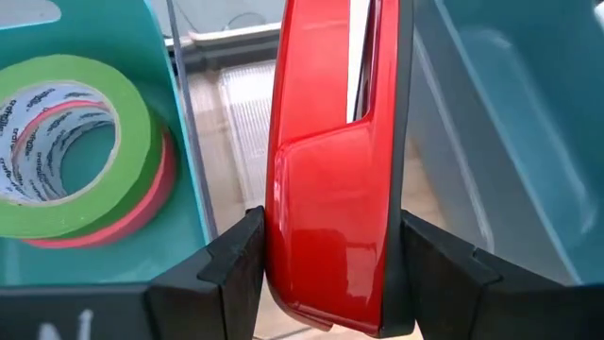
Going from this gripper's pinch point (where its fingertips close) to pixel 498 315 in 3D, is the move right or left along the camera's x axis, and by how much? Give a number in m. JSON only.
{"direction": "right", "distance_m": 0.026}

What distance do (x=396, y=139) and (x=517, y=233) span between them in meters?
0.148

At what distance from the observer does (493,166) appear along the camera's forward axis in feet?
0.619

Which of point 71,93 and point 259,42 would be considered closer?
point 71,93

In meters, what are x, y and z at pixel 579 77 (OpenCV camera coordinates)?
(0.261, -0.090, 0.287)

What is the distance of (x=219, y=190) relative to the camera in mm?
272

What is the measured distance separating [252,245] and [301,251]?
0.015 meters

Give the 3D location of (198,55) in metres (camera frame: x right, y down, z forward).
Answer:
(-0.097, -0.108, 0.279)

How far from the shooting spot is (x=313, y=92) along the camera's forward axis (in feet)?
0.319

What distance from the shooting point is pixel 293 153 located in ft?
0.298

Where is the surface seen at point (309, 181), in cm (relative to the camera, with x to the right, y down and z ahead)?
(0.1, 0.2, 8.9)

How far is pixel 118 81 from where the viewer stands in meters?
0.199

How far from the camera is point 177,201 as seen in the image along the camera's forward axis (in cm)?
26.0

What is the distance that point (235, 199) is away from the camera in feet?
0.891

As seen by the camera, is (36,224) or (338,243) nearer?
(338,243)

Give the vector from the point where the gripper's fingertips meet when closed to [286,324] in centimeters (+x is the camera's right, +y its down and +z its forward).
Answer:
(-2.5, 10.6, 14.2)

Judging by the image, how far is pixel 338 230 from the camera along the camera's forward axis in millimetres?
86

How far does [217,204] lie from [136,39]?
5.50 inches

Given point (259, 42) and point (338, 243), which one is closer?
point (338, 243)

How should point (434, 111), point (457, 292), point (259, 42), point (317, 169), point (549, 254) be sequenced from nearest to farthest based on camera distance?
point (457, 292) → point (317, 169) → point (549, 254) → point (434, 111) → point (259, 42)

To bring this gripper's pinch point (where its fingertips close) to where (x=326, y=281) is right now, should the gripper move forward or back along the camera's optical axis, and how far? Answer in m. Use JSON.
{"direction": "back", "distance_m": 0.024}

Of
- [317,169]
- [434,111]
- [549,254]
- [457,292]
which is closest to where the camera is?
[457,292]

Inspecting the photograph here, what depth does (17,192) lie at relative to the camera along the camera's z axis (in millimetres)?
189

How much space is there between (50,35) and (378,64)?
0.226m

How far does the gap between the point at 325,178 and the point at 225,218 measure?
19.7 cm

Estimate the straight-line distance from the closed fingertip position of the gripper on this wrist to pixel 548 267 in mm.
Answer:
146

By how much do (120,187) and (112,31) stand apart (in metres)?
0.107
